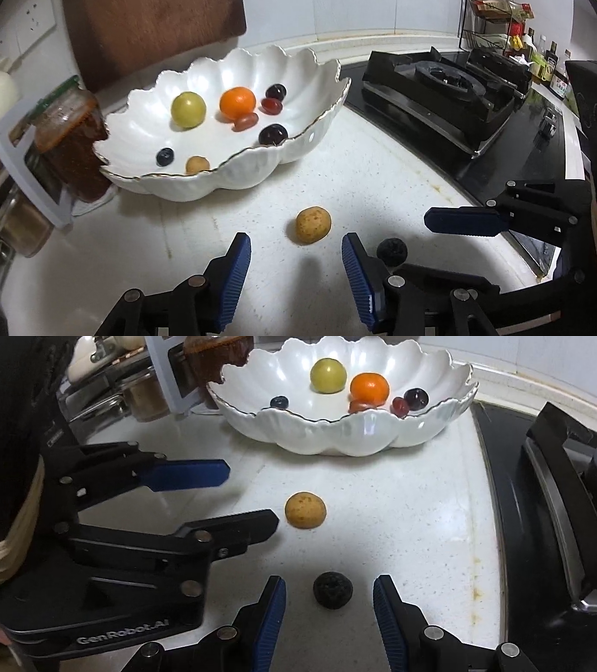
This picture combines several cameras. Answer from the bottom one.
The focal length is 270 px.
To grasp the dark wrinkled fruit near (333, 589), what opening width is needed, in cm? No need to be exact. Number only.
2
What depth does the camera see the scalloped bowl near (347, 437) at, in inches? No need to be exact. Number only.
7
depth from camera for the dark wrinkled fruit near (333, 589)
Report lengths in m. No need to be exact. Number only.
0.14
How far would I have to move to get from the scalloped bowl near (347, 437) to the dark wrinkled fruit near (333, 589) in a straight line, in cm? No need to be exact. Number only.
10
